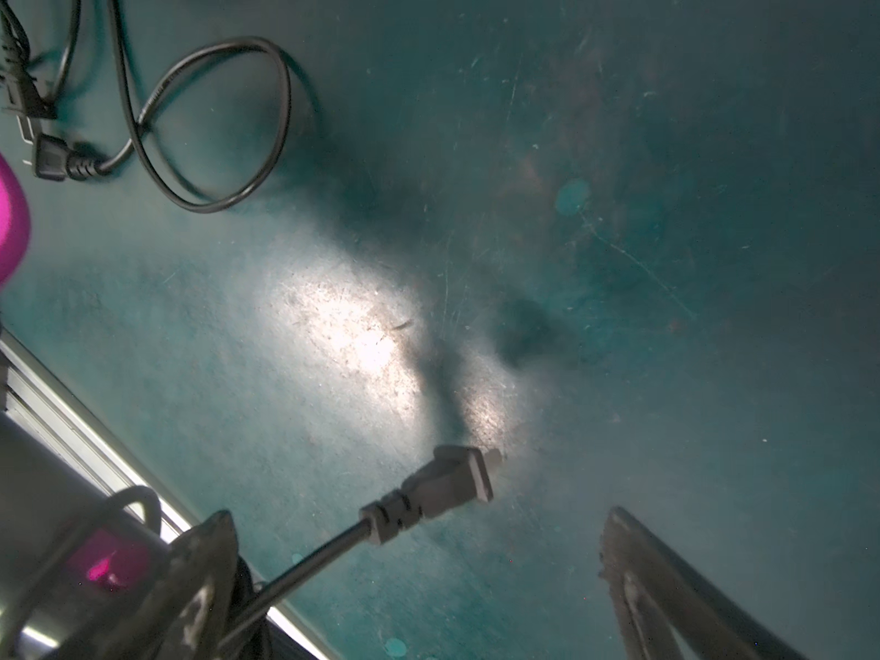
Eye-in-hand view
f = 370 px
Q: How much should the hand move up or down, in its own frame, to line up with the handle at [17, 515]? A rough figure will do.
A: 9 mm up
Q: With respect to the gripper, is the handle at [17, 515] located on the left or on the right?
A. right B. left
A: B.
